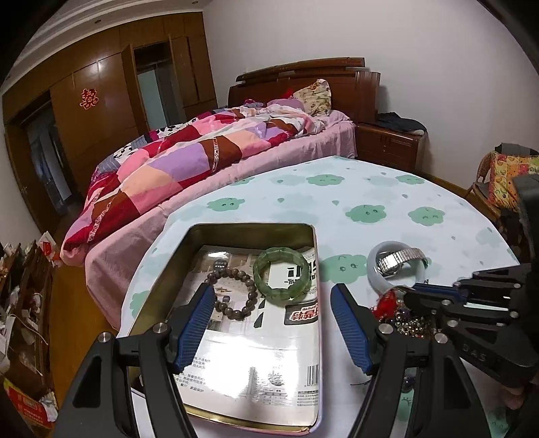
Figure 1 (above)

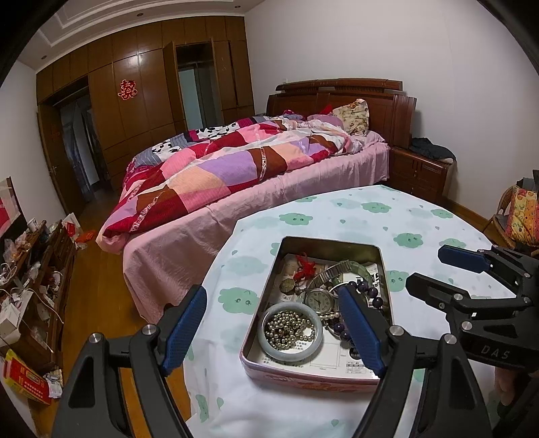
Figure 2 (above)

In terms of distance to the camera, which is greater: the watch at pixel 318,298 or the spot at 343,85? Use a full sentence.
From the camera's viewpoint, the farther of the watch at pixel 318,298 and the spot at 343,85 is the spot at 343,85.
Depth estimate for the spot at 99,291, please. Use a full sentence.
In camera coordinates, the spot at 99,291 has a depth of 105.2cm.
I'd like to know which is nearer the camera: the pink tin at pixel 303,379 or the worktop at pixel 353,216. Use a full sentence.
Comparing how far the pink tin at pixel 303,379 and the worktop at pixel 353,216 are from the camera, the nearer is the pink tin.
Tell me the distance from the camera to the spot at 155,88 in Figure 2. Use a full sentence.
The z-distance from the camera to the spot at 155,88 in Figure 2 is 212.9cm.
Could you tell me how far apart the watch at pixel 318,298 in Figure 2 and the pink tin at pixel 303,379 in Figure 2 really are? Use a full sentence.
The estimated distance from the pink tin at pixel 303,379 in Figure 2 to the watch at pixel 318,298 in Figure 2 is 11.1cm.
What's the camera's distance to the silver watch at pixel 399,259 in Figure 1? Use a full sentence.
Measured from the camera, the silver watch at pixel 399,259 in Figure 1 is 19.5cm away.
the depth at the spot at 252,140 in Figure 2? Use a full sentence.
The distance from the camera to the spot at 252,140 in Figure 2 comes out to 119.7cm.
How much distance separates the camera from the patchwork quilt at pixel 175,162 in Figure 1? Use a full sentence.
The patchwork quilt at pixel 175,162 in Figure 1 is at a depth of 78.4cm.
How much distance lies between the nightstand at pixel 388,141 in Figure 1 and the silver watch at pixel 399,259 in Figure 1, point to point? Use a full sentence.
The vector from the nightstand at pixel 388,141 in Figure 1 to the silver watch at pixel 399,259 in Figure 1 has a length of 146.9cm.
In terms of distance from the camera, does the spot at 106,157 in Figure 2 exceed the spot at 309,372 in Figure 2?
Yes
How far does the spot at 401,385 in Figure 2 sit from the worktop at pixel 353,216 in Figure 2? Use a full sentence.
As the crow flies, the worktop at pixel 353,216 in Figure 2 to the spot at 401,385 in Figure 2 is 40.4cm.
